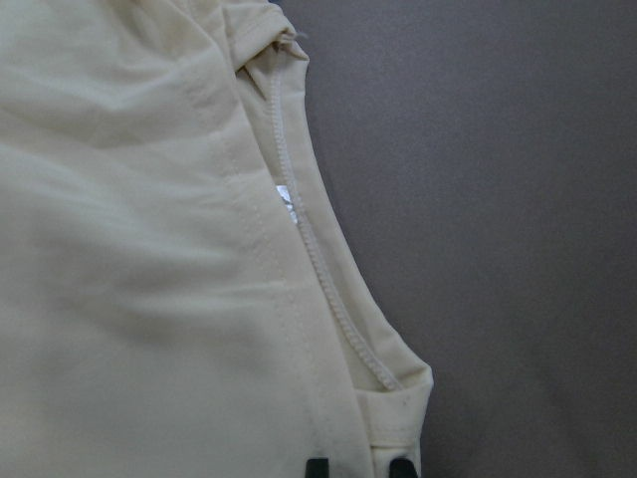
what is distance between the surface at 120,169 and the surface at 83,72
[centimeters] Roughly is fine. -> 6 centimeters
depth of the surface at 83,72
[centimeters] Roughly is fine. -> 21 centimeters
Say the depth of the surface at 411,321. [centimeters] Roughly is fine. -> 18 centimeters
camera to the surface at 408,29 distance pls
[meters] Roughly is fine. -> 0.23 meters
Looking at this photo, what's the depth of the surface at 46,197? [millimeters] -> 186 millimeters
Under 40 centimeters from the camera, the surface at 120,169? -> yes
